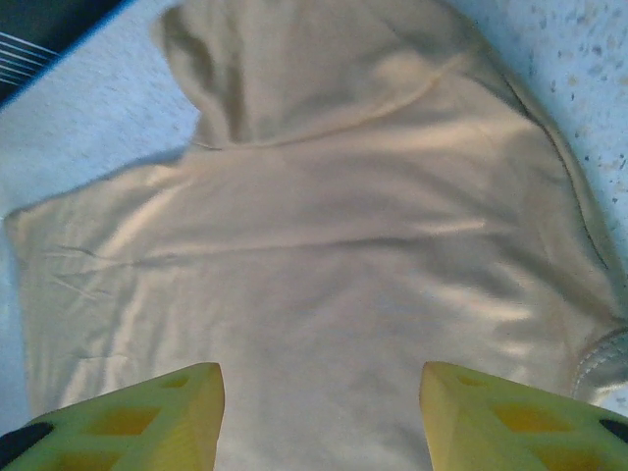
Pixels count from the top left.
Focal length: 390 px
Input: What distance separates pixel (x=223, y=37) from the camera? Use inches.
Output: 9.7in
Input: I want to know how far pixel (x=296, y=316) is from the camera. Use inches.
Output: 8.6in
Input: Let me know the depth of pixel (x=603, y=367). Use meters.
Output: 0.137m
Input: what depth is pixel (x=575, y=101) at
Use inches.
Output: 5.5in
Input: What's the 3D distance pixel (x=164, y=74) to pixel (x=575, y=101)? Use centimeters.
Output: 26.3cm
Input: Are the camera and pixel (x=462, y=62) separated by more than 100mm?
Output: yes
